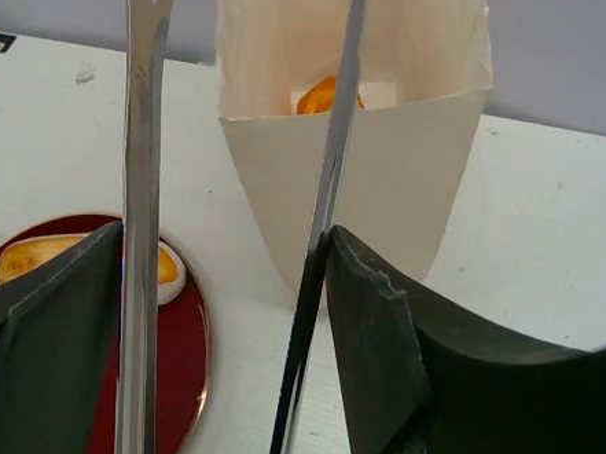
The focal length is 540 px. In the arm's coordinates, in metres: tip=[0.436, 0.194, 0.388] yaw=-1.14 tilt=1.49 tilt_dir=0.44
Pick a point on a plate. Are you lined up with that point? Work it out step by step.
Plate: pixel (184, 329)
Going straight down, the gripper lands at: (328, 443)
Offset right in the picture ≈ -0.128 m
Offset up in the picture ≈ 0.101 m
Picture right, in the arm's axes = (cos(yaw), sin(yaw)) = (cos(-1.14), sin(-1.14)) = (0.418, -0.909)
Picture up, in the arm's axes = (-sin(yaw), cos(yaw)) = (0.909, 0.418)
Move = offset right × picture right + offset up × picture up = -0.128 × (0.418, -0.909) + 0.101 × (0.909, 0.418) = (0.038, 0.159) m
Target = tip + move = (0.436, 0.194) + (0.038, 0.159) = (0.474, 0.353) m
Length of the move = √(0.038² + 0.159²) = 0.163 m
Lined up (within 0.02 m)? 0.163 ≥ 0.02, so no
